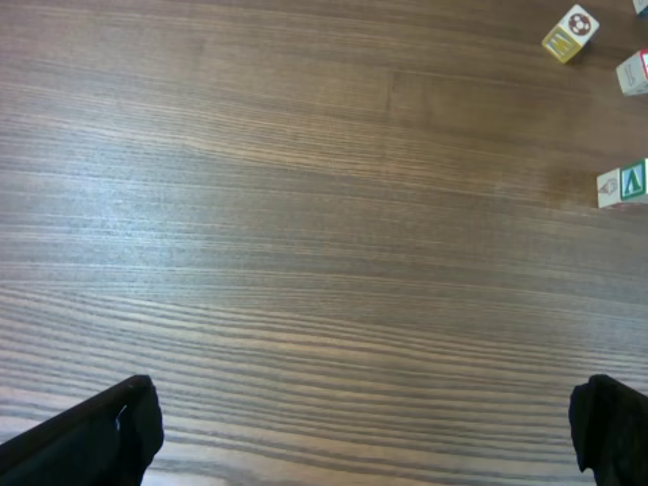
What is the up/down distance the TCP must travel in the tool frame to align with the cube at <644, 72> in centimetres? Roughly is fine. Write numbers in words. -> Up by four centimetres.
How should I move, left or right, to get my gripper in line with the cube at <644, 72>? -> Right.
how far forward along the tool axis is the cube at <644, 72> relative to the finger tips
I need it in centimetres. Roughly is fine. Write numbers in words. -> Thirty-five centimetres.
